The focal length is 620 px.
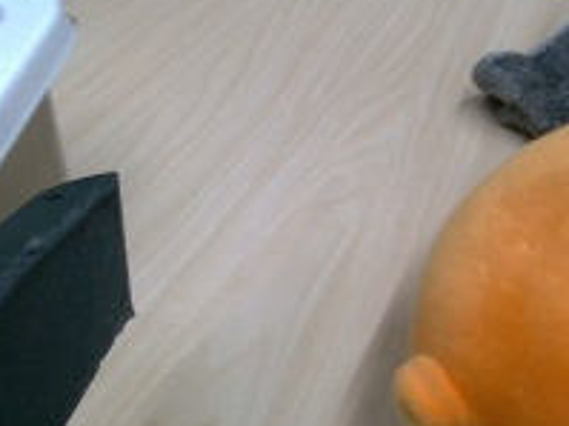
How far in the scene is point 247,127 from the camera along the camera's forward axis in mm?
372

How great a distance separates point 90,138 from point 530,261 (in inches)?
10.73

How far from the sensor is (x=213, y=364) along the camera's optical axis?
0.263m

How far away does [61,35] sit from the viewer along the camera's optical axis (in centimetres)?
20.2

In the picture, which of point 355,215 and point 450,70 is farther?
point 450,70

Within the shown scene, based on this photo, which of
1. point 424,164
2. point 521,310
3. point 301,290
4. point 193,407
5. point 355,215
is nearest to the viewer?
point 521,310

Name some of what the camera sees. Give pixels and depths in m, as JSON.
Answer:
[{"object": "plush toy", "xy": [564, 321], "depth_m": 0.163}]

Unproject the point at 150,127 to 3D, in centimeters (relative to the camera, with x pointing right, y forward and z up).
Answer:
(-8.0, 37.5, 5.2)

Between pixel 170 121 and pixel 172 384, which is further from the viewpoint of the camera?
pixel 170 121

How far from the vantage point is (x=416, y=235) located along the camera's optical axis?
0.306 meters

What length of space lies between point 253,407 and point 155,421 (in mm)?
37

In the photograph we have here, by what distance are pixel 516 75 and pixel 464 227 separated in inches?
6.86

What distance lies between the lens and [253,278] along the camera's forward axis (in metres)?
0.293

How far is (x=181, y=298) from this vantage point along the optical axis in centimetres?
28.7

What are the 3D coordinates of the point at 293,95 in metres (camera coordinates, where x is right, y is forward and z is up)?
(0.006, 0.392, 0.075)

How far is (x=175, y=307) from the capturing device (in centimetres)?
28.4

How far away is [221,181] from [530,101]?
0.177m

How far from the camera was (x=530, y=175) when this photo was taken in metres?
0.203
